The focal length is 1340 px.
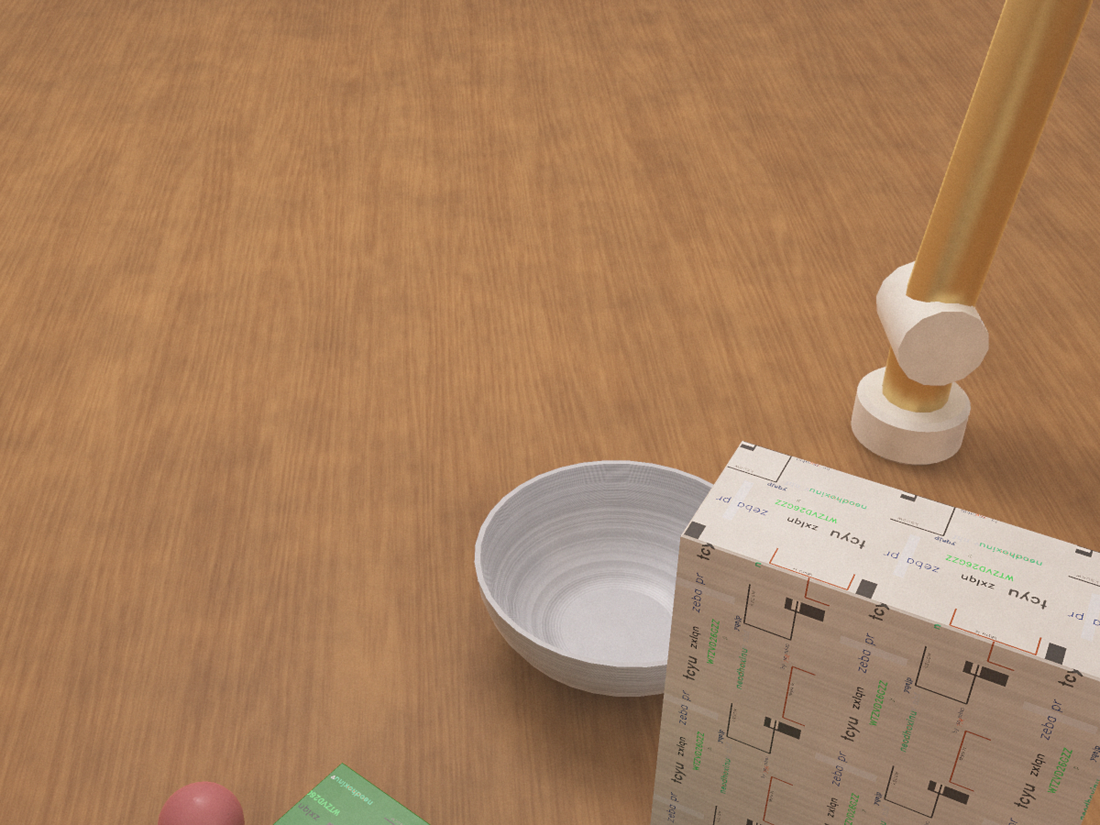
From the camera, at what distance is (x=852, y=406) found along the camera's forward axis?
36.87 inches

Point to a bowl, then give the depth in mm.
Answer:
(589, 571), 788 mm

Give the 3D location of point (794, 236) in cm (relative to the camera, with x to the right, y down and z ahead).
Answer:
(20.6, -14.8, 112.8)

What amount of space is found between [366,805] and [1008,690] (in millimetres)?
301

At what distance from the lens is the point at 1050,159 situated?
125.5cm

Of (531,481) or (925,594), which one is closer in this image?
(925,594)

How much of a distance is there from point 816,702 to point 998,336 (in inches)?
22.88

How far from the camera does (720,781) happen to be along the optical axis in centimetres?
56.0

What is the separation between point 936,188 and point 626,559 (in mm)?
588

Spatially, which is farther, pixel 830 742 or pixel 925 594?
pixel 830 742

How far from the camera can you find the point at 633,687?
2.206 feet

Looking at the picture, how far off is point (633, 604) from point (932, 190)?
1.993ft

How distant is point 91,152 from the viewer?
1.229 m

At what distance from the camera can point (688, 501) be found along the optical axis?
78.2cm

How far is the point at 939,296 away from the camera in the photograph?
0.823 metres

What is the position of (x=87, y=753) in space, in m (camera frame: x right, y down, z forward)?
(-0.237, 0.175, 0.684)

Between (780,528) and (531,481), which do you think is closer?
(780,528)

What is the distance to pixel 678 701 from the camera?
21.46 inches
